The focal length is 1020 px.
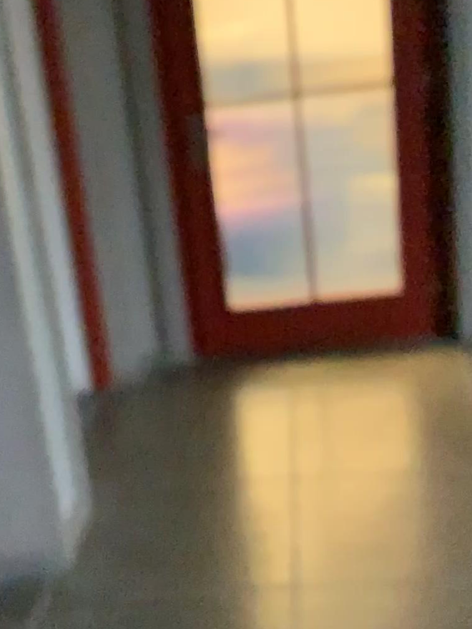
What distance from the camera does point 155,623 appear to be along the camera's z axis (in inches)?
101

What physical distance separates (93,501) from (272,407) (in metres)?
0.94

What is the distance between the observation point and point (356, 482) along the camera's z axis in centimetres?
325

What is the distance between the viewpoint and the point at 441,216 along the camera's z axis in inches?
176

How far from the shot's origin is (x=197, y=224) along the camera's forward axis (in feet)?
14.8

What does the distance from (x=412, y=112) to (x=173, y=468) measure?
1858 millimetres

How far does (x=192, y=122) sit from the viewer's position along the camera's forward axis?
439 centimetres

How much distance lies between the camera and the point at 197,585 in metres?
2.73

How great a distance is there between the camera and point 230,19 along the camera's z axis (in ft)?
14.1

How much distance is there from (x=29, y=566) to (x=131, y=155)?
6.85 feet

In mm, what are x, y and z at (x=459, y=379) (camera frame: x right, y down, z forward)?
(875, 257, 4080)

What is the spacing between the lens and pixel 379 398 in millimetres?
3956

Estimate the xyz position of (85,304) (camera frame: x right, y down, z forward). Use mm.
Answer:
(-636, -41, 4284)

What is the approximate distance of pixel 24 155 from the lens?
2.75m

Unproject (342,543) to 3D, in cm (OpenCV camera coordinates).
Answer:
(30, 64, 288)
